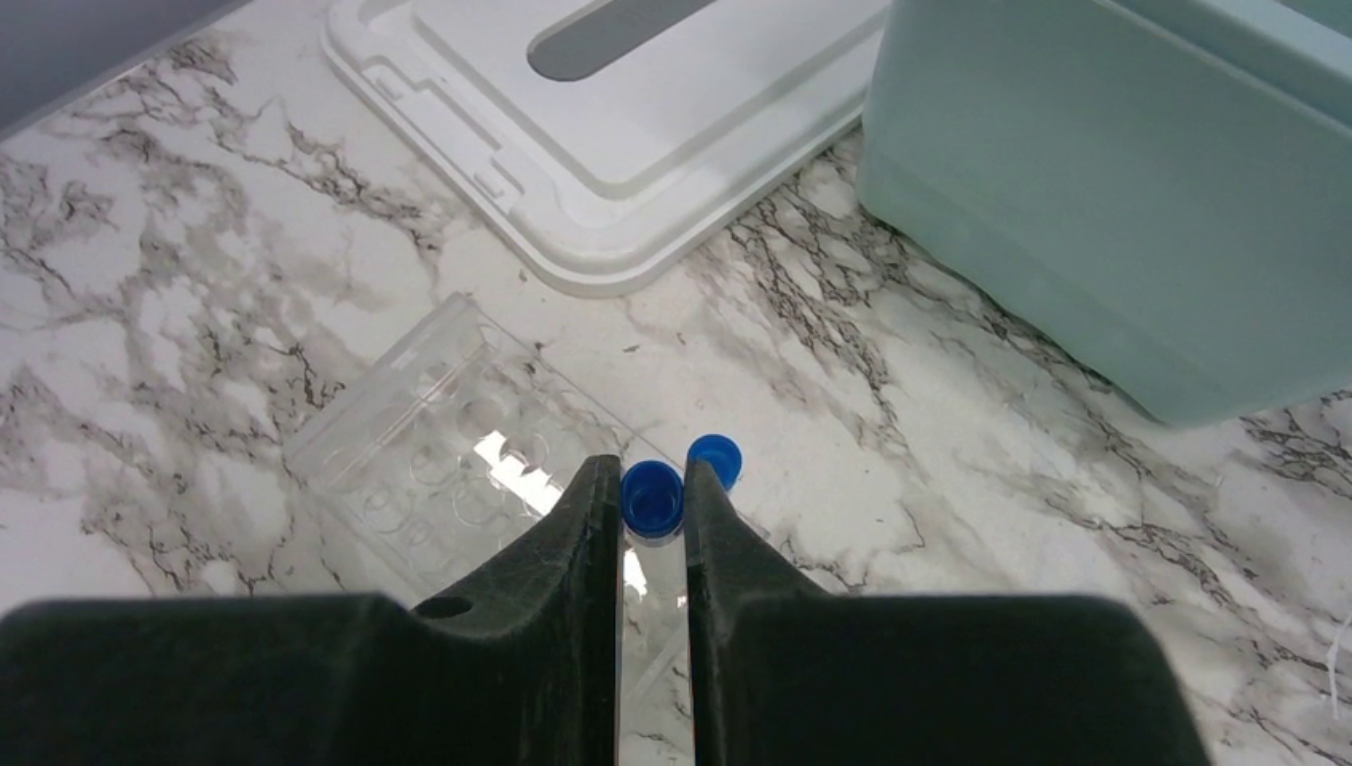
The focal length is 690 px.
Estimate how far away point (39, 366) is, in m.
0.25
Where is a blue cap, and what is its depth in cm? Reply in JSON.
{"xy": [649, 485], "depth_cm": 13.3}
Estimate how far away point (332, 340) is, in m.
0.26
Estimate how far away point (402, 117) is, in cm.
30.1
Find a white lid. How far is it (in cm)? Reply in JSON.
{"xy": [608, 163], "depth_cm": 28.7}
